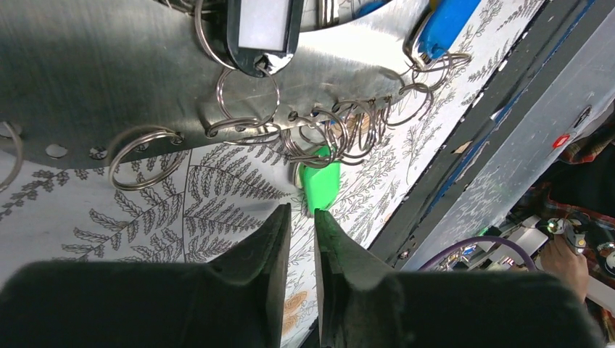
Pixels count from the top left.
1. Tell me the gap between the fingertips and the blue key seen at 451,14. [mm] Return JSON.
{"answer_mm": 107}
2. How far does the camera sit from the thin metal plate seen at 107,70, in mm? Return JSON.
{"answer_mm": 75}
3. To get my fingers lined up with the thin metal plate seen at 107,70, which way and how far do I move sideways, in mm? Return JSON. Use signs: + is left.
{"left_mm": 46}
